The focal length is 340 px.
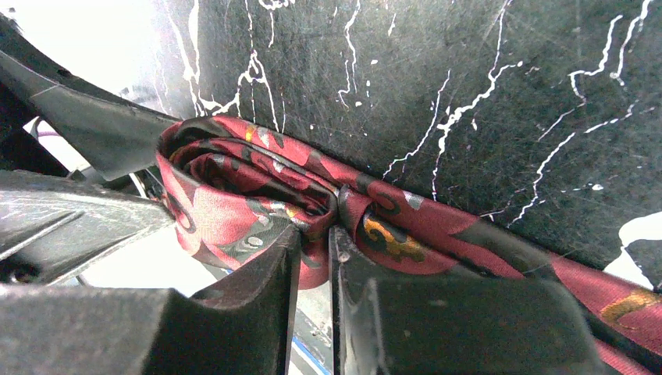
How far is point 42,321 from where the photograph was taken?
3.1cm

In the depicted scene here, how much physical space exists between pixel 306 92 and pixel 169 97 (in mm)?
137

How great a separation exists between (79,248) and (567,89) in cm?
19.2

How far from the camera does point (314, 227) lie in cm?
13.6

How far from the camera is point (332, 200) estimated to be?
140 mm

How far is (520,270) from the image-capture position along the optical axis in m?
0.102

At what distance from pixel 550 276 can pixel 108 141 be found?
22.5 centimetres

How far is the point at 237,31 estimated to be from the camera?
0.145m

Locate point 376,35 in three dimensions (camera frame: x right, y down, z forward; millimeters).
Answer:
(14, -47, 102)

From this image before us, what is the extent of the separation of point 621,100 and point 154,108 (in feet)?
0.893

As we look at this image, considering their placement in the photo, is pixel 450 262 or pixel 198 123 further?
pixel 198 123

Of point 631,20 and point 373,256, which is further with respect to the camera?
point 373,256

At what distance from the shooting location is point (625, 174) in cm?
7.7

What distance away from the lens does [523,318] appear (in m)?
0.032

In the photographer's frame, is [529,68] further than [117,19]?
No

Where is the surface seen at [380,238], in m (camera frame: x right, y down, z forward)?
(0.019, 0.018, 0.129)

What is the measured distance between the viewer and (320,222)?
13.6 centimetres

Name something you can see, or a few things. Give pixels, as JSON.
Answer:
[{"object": "tie", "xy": [234, 203]}]
